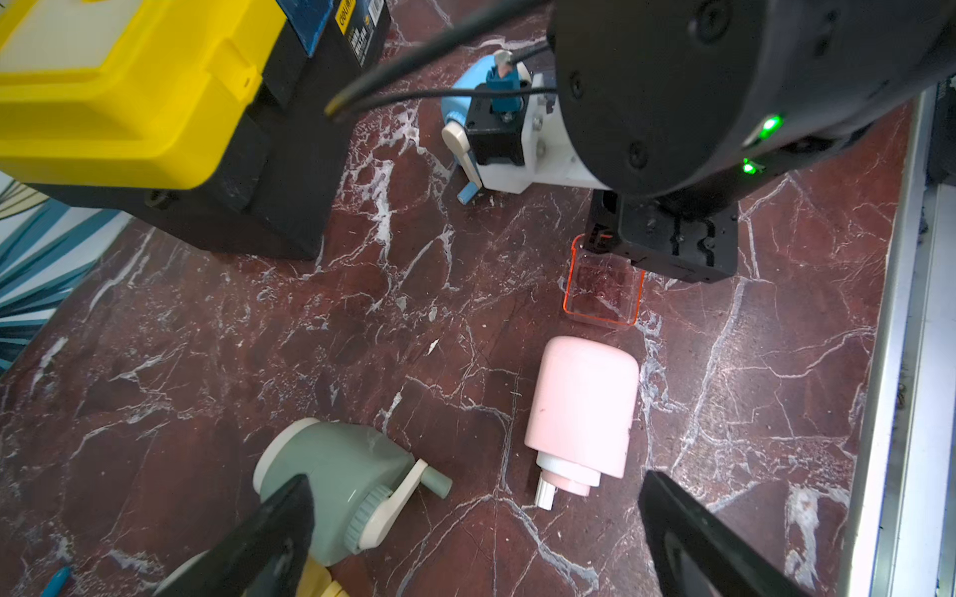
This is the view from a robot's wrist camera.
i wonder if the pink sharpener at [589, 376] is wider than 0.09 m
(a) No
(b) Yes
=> a
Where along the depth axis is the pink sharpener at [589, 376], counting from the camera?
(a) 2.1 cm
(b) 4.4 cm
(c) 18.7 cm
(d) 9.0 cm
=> c
